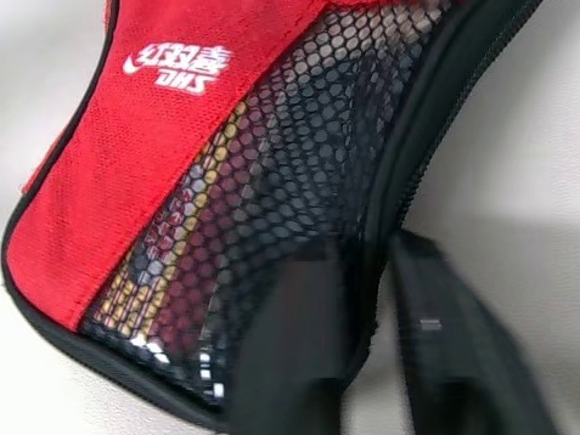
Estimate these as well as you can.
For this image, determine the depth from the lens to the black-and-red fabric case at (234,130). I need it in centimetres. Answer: about 11 cm
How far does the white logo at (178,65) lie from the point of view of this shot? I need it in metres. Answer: about 0.12 m
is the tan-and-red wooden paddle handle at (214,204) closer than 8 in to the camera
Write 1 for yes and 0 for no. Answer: 1
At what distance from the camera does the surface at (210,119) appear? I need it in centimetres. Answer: about 11 cm
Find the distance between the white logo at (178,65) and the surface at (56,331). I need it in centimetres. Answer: about 7 cm
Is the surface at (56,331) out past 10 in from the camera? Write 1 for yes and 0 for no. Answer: 0
